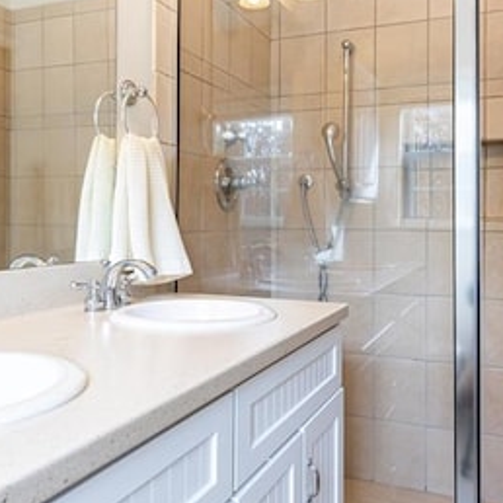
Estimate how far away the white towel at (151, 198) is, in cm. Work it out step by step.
Edge pixels: (125, 133), (162, 282)
Physical span ≈ 41.2 cm
Apparent span = √((162 − 125)² + (282 − 133)²) = 154 px
Focal length ≈ 560 px
Depth = focal length × physical span ÷ apparent span = 560 × 41.2 ÷ 154 = 149.8 cm
